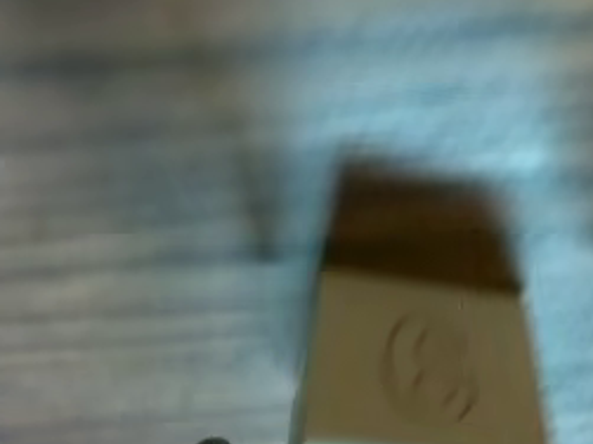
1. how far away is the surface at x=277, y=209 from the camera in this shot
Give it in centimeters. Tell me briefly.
Somewhere near 10.3 cm.
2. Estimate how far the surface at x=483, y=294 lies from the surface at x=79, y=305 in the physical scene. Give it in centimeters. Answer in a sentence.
That's roughly 5.8 cm.
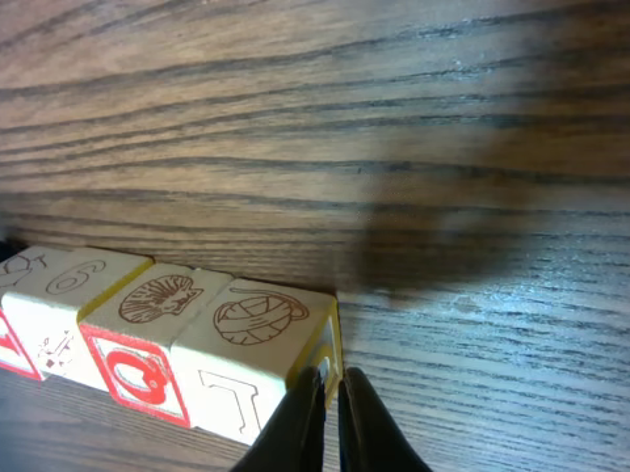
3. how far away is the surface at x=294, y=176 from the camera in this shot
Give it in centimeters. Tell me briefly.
Somewhere near 9.8 cm.
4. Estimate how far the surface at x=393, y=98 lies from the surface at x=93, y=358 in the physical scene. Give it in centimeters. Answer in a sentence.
That's roughly 10.0 cm.
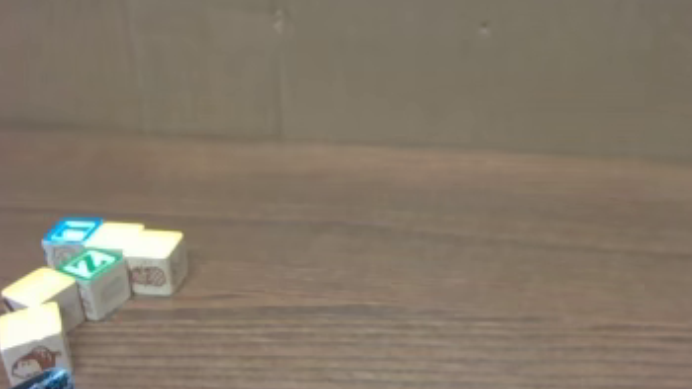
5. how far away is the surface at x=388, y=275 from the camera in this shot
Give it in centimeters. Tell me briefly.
Somewhere near 43.7 cm.
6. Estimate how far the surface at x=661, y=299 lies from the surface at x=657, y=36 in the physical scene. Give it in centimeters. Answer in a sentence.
That's roughly 25.9 cm.
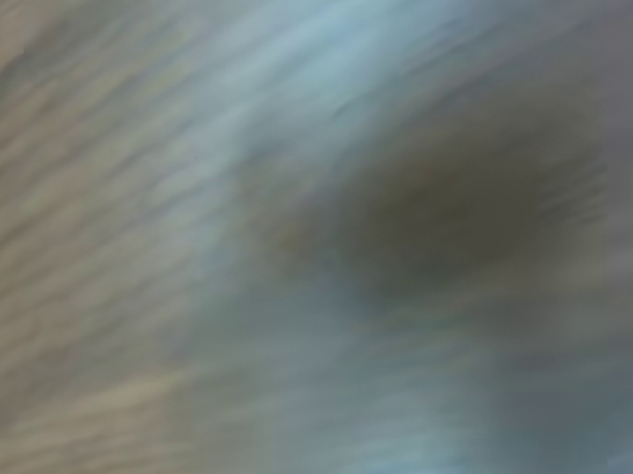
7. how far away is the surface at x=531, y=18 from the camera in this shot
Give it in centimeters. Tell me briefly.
Somewhere near 19.5 cm.
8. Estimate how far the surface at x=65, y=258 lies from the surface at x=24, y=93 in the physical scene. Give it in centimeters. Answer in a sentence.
That's roughly 5.6 cm.
